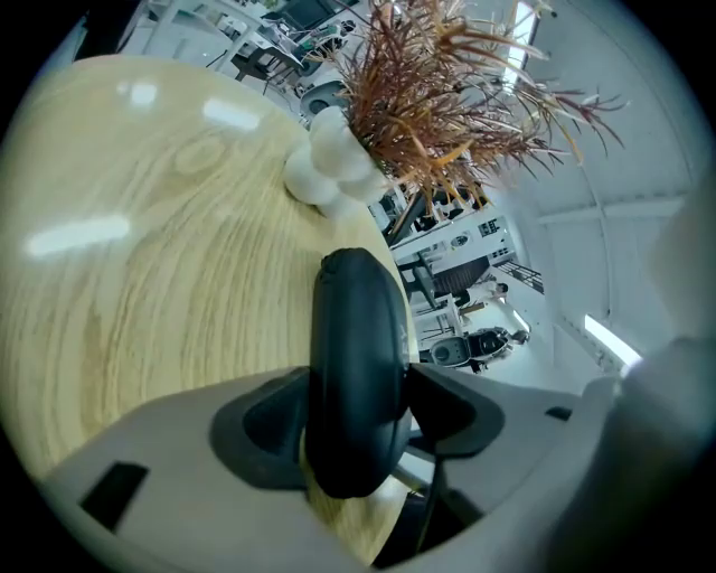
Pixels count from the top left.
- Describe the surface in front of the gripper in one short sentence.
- It is a shiny, pale tabletop with a wood-grain pattern.
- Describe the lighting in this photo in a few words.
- Bright overhead lights, with glare reflections.
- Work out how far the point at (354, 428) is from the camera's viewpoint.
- 8.0 cm
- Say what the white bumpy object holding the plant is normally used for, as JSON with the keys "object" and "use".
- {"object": "vase", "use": "holding plants or flowers"}
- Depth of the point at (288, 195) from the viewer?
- 14.6 cm
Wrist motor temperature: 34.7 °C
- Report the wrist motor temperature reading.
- 34.7 °C
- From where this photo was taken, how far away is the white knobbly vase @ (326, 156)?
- 11.6 cm
